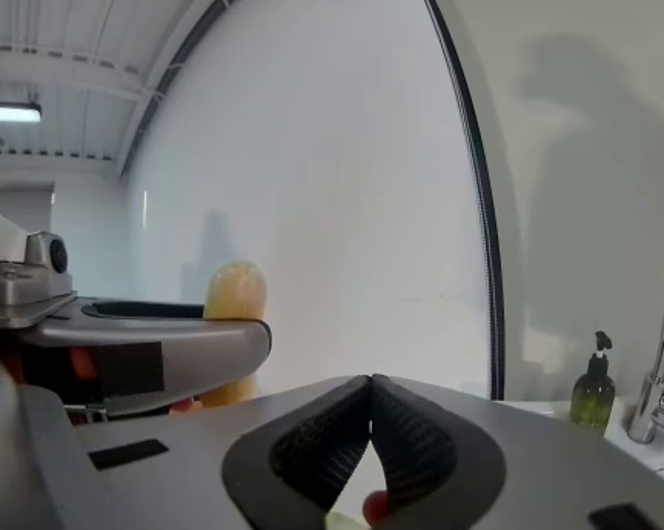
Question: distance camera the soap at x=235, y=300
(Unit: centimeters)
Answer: It's roughly 11.5 centimeters from the lens.

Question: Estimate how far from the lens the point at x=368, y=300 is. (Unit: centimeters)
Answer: That's 49.5 centimeters.

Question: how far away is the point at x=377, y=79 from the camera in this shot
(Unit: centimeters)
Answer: 43.6 centimeters.

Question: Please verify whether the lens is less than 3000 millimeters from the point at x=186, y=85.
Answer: Yes

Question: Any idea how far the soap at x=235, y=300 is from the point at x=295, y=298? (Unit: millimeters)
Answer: They're about 530 millimeters apart.

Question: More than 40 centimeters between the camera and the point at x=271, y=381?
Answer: Yes

